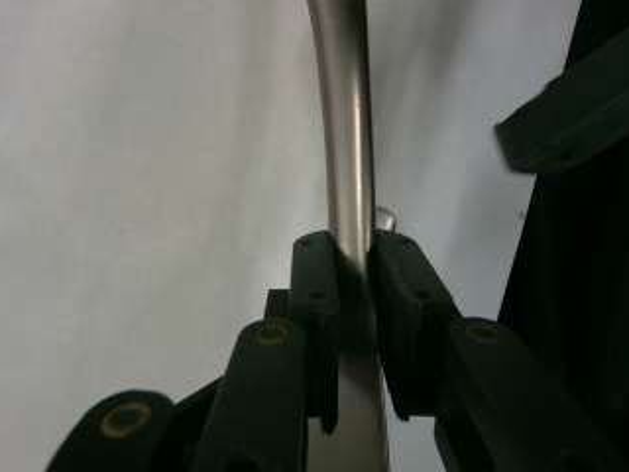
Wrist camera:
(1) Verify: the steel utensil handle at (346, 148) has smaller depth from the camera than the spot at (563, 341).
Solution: yes
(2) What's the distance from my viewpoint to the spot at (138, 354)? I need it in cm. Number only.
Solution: 14.8
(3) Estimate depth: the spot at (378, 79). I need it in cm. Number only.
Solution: 16.2
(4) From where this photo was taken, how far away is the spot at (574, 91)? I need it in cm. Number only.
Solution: 9.6
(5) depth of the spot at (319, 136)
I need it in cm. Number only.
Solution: 15.8
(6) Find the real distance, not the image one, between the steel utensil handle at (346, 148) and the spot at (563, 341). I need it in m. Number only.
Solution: 0.204
